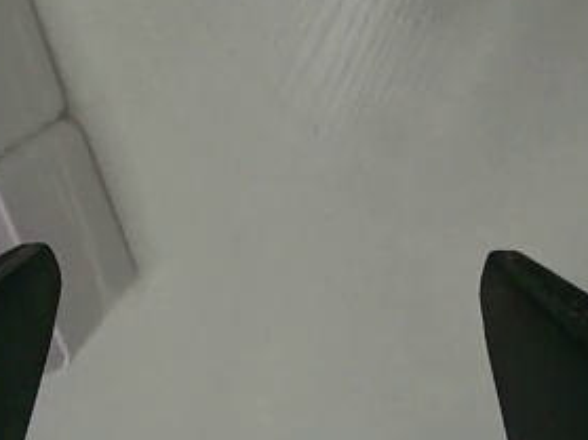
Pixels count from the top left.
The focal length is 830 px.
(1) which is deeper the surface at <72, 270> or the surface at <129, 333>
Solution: The surface at <129, 333>
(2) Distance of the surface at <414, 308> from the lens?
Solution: 37.8 cm
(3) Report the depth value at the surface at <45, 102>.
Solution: 36.4 cm
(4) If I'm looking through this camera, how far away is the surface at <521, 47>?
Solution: 31.2 cm
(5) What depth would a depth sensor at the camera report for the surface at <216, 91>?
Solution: 35.7 cm
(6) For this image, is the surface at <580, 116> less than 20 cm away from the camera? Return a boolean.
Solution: False
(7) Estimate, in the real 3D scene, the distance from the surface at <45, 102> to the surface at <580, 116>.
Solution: 22.7 cm
